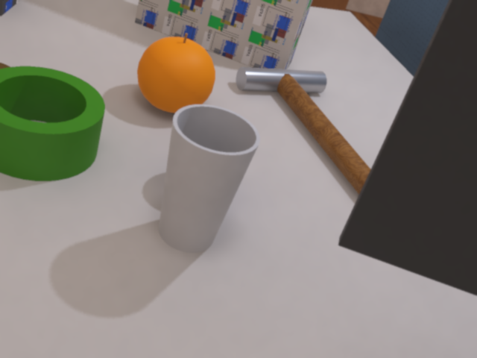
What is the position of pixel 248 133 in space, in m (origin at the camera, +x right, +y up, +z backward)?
(0.008, 0.035, -0.529)

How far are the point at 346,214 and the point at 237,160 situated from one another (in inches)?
7.69

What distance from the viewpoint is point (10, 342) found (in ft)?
1.436

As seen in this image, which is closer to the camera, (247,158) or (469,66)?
(469,66)

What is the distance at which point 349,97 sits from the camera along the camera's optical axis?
2.831 ft

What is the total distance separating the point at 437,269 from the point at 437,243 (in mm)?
18

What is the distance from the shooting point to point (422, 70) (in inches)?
13.09

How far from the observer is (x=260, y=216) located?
2.016 feet

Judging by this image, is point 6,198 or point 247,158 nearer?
point 247,158

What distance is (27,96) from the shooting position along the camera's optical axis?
0.622 metres

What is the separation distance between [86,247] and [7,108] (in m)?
0.172

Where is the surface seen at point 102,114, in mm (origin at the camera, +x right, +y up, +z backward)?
(-117, 55, -590)

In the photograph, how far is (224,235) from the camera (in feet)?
1.903

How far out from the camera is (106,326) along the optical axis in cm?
46.9

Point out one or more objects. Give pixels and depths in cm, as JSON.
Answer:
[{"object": "hammer", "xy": [308, 113], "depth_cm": 75.3}]

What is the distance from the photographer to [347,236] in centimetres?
39.3

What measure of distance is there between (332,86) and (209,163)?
1.394 ft
